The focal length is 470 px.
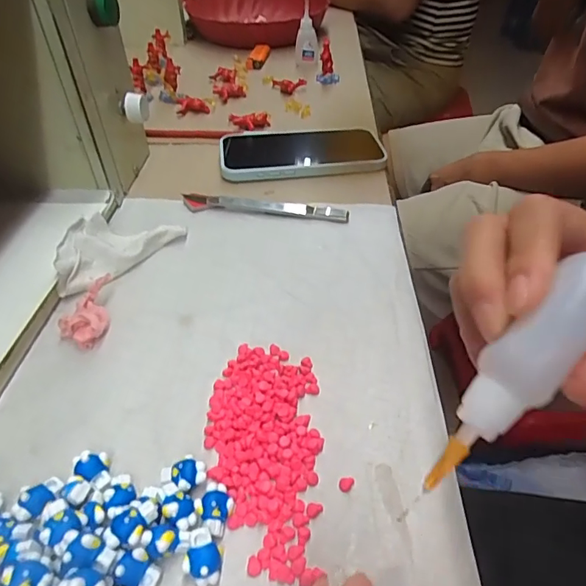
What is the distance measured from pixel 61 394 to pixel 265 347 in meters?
0.119

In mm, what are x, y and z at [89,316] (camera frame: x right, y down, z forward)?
(-126, 14, 305)

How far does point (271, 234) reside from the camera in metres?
0.397

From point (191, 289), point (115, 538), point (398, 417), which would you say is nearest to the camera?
point (115, 538)

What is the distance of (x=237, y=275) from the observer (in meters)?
0.355

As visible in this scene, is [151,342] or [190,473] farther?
[151,342]

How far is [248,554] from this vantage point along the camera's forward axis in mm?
219

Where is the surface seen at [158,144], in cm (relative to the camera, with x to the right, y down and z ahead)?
(-14.4, -16.0, 51.3)

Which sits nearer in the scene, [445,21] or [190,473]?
[190,473]

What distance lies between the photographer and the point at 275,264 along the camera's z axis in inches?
14.33

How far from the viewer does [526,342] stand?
142mm

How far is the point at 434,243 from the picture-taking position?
25.74 inches

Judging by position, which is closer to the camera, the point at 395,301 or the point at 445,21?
the point at 395,301

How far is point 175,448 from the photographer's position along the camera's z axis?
256 millimetres

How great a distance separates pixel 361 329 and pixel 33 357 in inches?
8.05

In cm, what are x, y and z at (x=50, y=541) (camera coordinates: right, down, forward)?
(-10.1, 10.3, 20.8)

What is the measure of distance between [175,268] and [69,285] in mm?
71

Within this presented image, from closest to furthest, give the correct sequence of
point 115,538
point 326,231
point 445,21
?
point 115,538, point 326,231, point 445,21

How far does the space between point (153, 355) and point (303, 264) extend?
0.129 m

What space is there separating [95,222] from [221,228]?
96 millimetres

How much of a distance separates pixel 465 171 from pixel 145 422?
61.2 cm

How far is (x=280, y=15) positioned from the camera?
2.893 feet

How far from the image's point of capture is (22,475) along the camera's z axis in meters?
0.247
